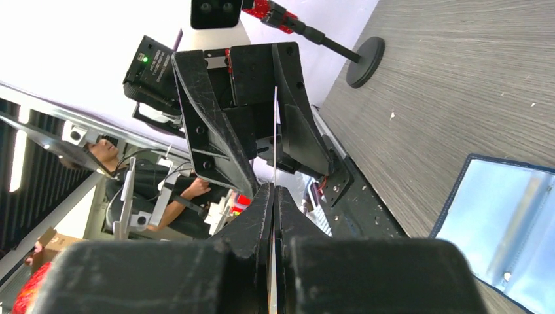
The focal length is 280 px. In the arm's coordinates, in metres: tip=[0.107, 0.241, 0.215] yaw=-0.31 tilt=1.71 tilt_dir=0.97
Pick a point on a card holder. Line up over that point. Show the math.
Card holder: pixel (496, 222)
Spot straight below the gripper: (524, 288)
Error right in the picture ≈ 0.016 m (measured parallel to the ground, though from here the point appears left of the landing spot)
Error up in the picture ≈ 0.048 m
Picture right, in the arm's axes = (cos(yaw), sin(yaw)) = (cos(-0.31), sin(-0.31)) = (0.952, -0.305)
Picture up, in the arm's axes = (-sin(yaw), cos(yaw)) = (0.305, 0.952)
Move = error right × picture right + error up × picture up = 0.016 × (0.952, -0.305) + 0.048 × (0.305, 0.952) = (0.030, 0.041) m
Target = tip + move = (0.107, 0.241) + (0.030, 0.041) = (0.137, 0.282) m
Length of the move = √(0.030² + 0.041²) = 0.051 m
Lined up before the move (within 0.02 m)? 0.051 ≥ 0.02, so no
